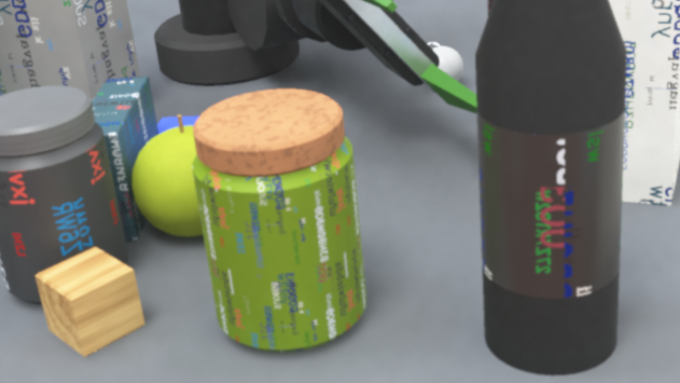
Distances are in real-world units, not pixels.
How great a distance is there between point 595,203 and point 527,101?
0.176 feet

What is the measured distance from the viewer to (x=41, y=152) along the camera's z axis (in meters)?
0.494

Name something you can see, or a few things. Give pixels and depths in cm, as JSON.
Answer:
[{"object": "jar", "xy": [279, 218], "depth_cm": 44.1}]

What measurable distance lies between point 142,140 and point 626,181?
283 mm

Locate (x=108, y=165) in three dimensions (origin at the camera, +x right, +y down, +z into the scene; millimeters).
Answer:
(-121, -13, 530)

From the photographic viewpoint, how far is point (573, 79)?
0.385 m

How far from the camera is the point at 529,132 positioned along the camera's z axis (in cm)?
39.8

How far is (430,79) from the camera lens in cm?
62.1

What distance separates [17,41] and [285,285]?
0.352 metres

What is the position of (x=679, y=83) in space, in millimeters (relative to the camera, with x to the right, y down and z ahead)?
(183, -58, 549)

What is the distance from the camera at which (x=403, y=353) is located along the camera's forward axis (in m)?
0.471

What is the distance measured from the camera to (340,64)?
824mm

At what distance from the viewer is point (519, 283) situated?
1.417 ft

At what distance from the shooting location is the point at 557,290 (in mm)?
427
